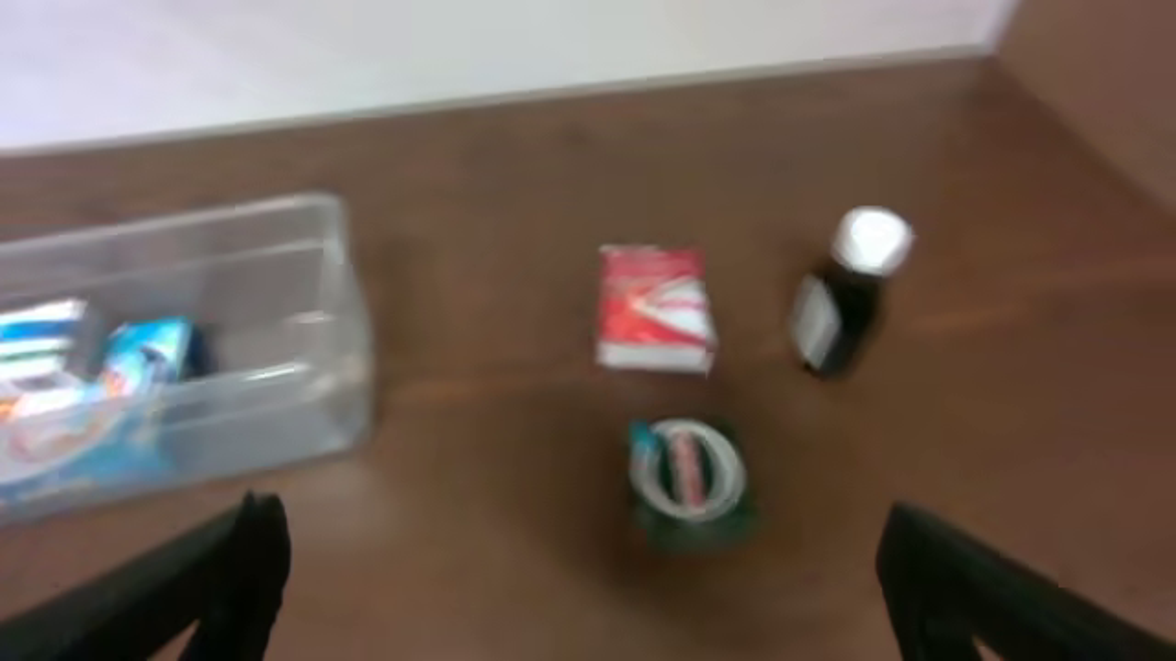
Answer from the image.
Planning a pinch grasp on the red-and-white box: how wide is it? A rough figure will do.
68 mm

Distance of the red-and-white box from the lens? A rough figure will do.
378 mm

